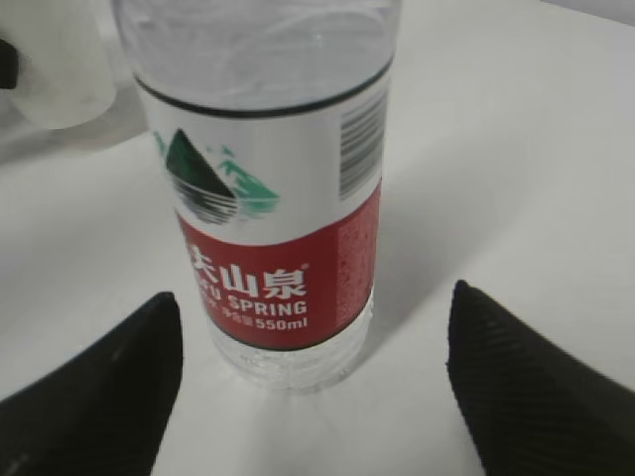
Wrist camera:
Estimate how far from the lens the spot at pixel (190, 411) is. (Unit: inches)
Maybe 7.1 inches.
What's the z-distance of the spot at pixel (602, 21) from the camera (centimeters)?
41.9 centimeters or so.
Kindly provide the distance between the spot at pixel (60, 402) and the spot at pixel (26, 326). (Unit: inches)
It comes to 6.4 inches.
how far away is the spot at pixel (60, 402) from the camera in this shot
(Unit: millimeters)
74 millimeters or so.
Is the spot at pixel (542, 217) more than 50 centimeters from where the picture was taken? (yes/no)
no
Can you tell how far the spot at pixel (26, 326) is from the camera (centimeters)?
It's about 21.1 centimeters away.
